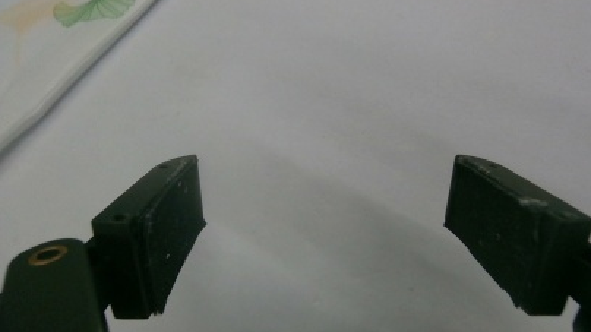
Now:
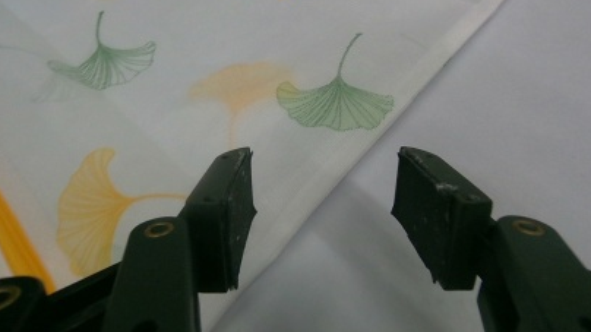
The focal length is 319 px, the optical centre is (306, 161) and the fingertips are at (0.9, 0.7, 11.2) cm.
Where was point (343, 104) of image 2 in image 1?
[95, 6]
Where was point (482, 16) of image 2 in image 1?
out of view
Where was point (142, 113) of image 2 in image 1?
out of view
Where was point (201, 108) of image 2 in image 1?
out of view
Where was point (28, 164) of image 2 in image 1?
out of view
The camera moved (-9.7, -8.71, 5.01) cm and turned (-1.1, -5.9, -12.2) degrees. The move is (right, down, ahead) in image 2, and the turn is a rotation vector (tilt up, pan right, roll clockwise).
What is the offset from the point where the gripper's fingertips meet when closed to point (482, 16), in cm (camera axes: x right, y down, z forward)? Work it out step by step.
In image 1: out of view, so can't triangulate
Depth: about 17.3 cm
Right of the camera = (x - centre x) * depth / focal length = (482 - 306) * 17.3 / 319 = 9.5 cm
Down from the camera = (y - centre y) * depth / focal length = (16 - 161) * 17.3 / 319 = -7.9 cm
Offset = (right, down, depth) - fingertips = (9.5, -7.9, 17.3) - (0.9, 0.7, 11.2) = (8.6, -8.6, 6.1) cm
Between the fingers? no
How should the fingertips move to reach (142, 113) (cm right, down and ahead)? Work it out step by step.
In image 1: out of view, so can't triangulate
Depth: about 16.4 cm
Right of the camera = (x - centre x) * depth / focal length = (142 - 306) * 16.4 / 319 = -8.4 cm
Down from the camera = (y - centre y) * depth / focal length = (113 - 161) * 16.4 / 319 = -2.5 cm
Offset = (right, down, depth) - fingertips = (-8.4, -2.5, 16.4) - (0.9, 0.7, 11.2) = (-9.3, -3.2, 5.2) cm
Between the fingers? no
